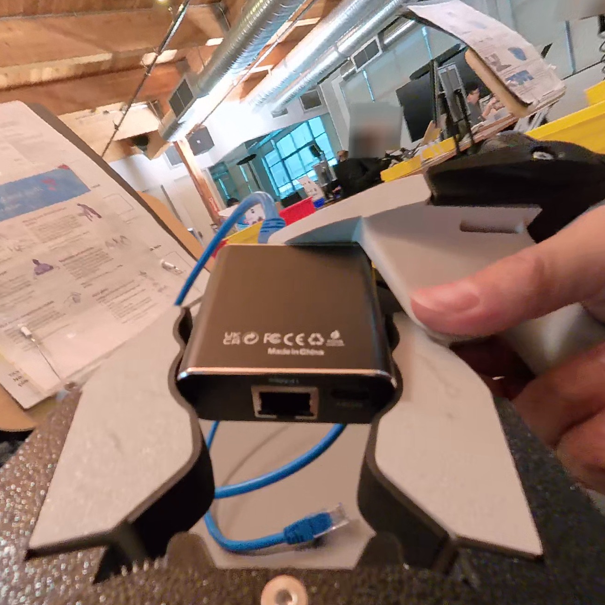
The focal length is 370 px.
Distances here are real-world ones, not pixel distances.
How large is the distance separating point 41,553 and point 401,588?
0.178 feet

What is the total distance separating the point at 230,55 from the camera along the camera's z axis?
4770 mm

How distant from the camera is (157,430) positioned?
74mm

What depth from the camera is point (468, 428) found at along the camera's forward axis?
0.08m

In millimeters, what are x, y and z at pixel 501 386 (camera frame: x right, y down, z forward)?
(77, 35, 146)

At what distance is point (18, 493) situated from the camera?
0.06m

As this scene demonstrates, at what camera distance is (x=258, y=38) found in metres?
4.52

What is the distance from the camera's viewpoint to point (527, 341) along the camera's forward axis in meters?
0.13

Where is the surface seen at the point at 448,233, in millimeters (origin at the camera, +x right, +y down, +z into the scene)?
(47, -20, 127)

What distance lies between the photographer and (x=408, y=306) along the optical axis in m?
0.11

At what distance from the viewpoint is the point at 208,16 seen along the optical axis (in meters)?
5.11

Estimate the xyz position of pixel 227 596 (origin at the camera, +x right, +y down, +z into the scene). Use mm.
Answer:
(-10, 39, 45)

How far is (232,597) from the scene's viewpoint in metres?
0.04
